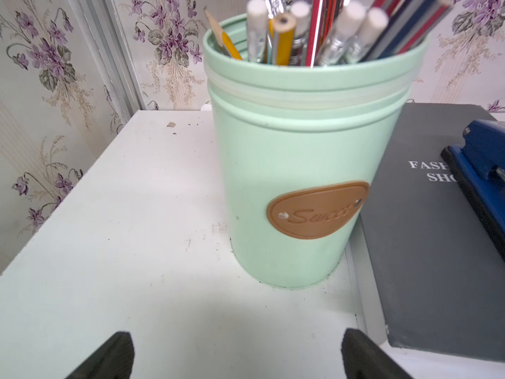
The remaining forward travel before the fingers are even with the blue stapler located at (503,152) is 4 in.
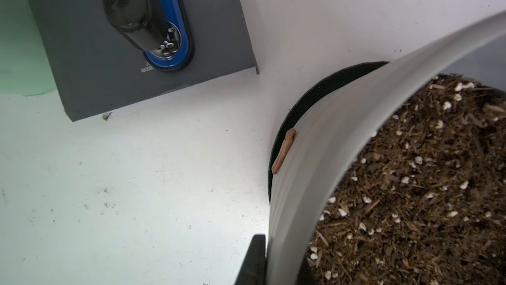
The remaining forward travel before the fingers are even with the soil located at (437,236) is 1 in.
